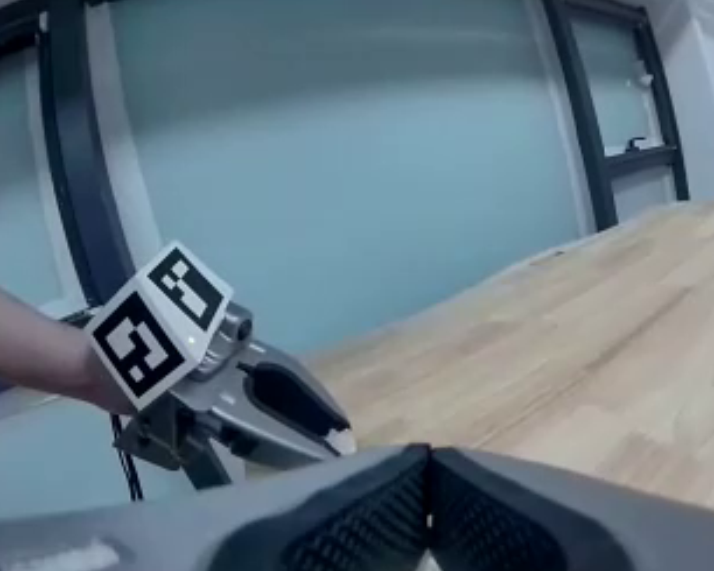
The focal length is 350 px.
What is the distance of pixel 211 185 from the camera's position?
0.894 metres

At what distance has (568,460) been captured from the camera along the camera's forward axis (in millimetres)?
212

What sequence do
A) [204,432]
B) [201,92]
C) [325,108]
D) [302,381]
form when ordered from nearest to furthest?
[204,432] → [302,381] → [201,92] → [325,108]

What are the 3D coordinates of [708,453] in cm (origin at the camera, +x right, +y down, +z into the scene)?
(22.5, 11.6, 15.1)

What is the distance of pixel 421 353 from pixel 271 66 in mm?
880

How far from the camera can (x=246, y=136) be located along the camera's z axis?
2.965 feet

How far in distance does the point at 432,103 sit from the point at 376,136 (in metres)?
0.236

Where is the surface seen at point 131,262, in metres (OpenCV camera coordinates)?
(-0.542, -0.053, 0.806)

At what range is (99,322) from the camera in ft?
0.675

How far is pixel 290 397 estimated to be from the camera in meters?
0.286

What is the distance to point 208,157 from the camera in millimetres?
885

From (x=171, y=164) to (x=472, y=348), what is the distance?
851 mm

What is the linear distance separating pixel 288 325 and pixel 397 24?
997mm

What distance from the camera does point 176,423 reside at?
0.719 ft

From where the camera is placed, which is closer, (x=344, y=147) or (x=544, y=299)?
(x=544, y=299)

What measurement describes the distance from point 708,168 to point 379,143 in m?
1.834

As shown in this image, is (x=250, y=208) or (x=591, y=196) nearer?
(x=250, y=208)

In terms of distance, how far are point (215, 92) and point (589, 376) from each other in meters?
1.033

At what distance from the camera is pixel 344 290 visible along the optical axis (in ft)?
3.355

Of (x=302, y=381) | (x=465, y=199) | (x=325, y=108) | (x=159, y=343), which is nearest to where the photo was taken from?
(x=159, y=343)

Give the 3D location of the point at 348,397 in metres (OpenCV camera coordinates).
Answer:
(-0.012, 0.139, 0.433)

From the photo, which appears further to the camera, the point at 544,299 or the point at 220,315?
the point at 544,299

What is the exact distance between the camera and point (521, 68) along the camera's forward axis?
113.4 centimetres
